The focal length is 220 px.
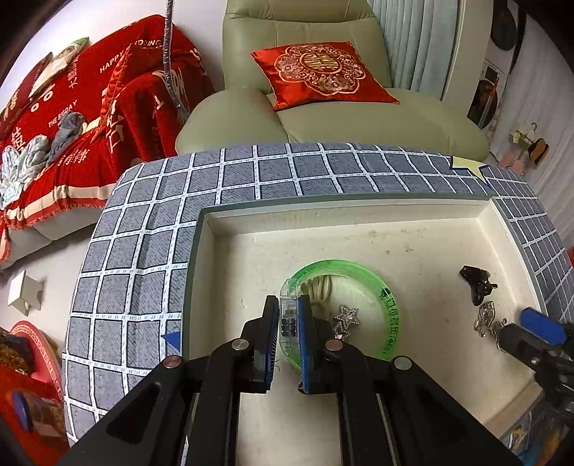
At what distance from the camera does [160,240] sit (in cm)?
17.8

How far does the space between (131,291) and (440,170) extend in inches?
14.95

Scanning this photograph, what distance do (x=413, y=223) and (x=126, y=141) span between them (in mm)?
742

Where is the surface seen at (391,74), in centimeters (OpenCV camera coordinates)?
(53.1, -89.3, 81.0)

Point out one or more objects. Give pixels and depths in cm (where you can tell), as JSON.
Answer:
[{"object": "cream tray", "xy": [344, 212], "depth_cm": 16.7}, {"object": "green translucent bangle", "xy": [373, 276]}, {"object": "red-covered sofa", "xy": [140, 86], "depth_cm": 40.2}, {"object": "red cushion", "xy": [323, 72], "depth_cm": 54.4}]

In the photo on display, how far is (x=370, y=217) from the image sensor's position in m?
0.17

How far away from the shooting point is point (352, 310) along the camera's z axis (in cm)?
13.8

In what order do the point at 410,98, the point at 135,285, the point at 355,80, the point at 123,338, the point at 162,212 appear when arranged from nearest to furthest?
the point at 123,338 → the point at 135,285 → the point at 162,212 → the point at 355,80 → the point at 410,98

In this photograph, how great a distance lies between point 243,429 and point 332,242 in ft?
0.49

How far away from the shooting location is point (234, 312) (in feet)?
0.46

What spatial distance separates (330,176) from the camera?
0.735 ft

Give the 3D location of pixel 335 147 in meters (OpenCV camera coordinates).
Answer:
(0.057, -0.122, 0.252)

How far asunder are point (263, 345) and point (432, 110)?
870 millimetres

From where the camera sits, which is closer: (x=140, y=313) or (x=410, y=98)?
(x=140, y=313)

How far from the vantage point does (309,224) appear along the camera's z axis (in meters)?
0.17

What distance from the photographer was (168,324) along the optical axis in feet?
0.45

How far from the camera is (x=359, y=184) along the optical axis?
0.22 meters

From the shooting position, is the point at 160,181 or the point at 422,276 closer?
the point at 422,276
